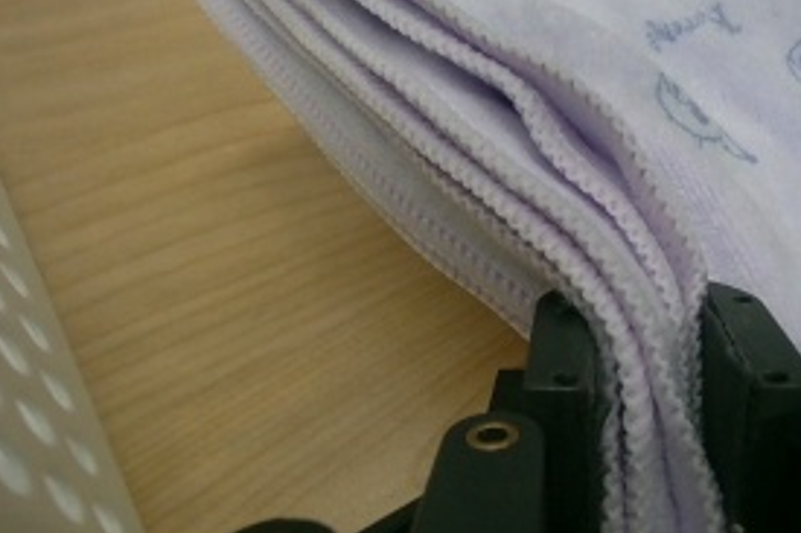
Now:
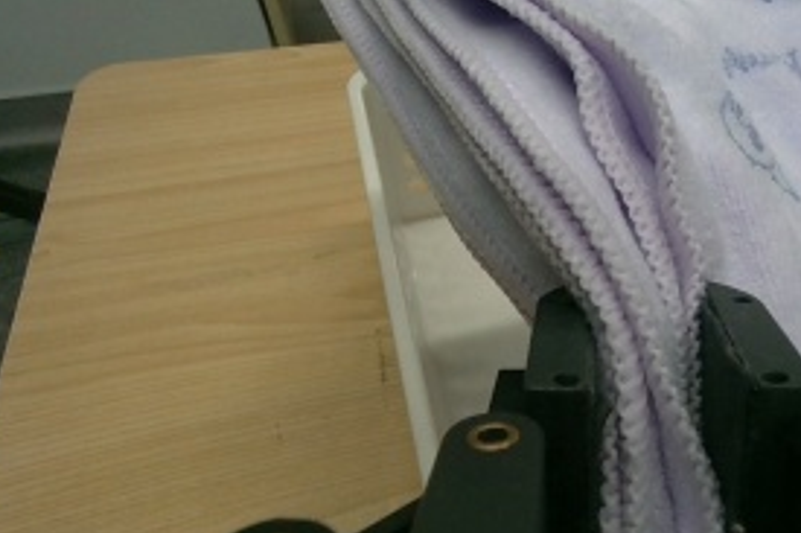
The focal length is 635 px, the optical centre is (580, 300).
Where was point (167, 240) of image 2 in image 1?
out of view
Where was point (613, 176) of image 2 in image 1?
moved
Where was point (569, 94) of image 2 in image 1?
moved
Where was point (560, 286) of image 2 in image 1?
on the gripper
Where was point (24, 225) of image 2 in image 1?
out of view
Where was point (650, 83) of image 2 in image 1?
moved
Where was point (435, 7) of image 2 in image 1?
moved
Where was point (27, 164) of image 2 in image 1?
out of view
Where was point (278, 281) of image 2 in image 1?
out of view
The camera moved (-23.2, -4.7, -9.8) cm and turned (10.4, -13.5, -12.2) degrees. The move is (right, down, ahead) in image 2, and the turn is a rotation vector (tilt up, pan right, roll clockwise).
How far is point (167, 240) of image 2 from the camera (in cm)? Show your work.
In image 1: out of view, so can't triangulate
Depth ≈ 31.5 cm
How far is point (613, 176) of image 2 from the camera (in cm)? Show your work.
In image 1: it moved, so can't triangulate
Depth ≈ 9.8 cm
